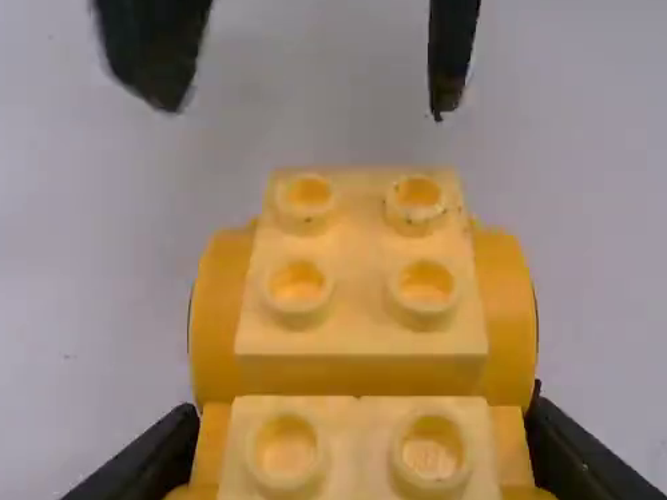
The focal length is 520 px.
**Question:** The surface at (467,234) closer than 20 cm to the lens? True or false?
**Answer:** true

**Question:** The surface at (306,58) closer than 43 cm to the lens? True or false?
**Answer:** true

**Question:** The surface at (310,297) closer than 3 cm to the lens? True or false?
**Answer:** false

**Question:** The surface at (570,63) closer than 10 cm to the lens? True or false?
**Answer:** false

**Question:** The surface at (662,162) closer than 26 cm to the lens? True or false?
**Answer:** true

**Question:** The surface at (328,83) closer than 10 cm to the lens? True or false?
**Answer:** false

